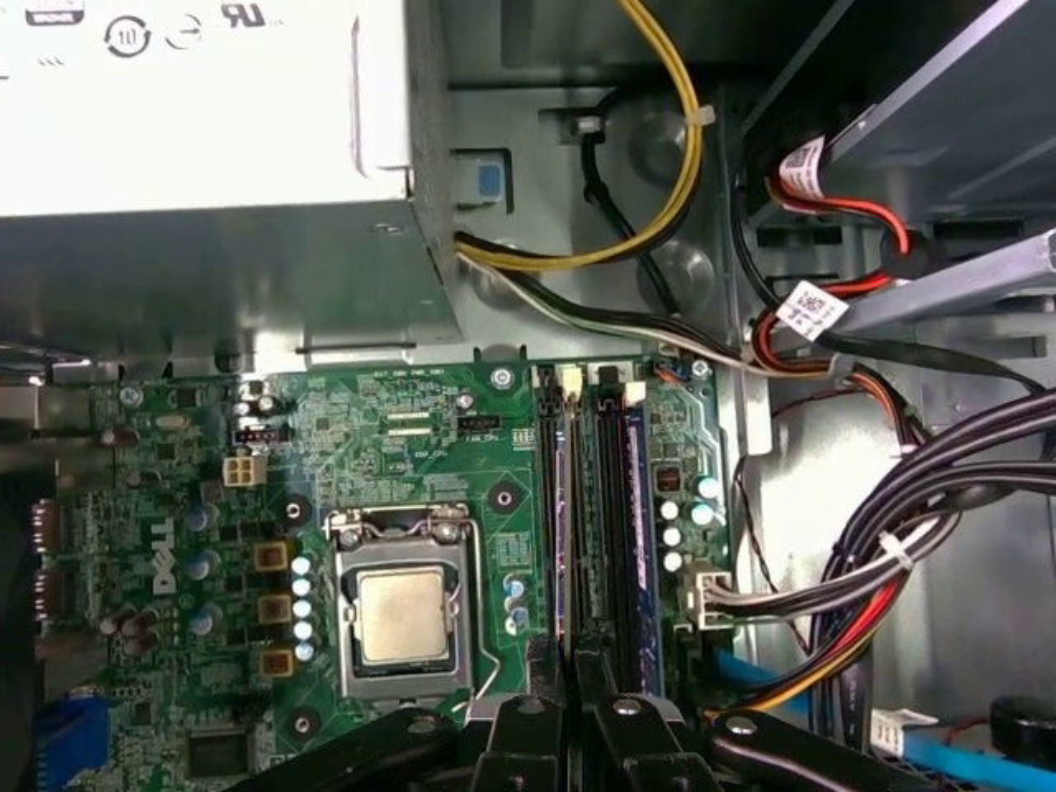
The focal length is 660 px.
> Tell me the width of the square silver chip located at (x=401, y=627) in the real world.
3.2 centimetres
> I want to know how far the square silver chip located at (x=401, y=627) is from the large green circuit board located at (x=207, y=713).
7.6 centimetres
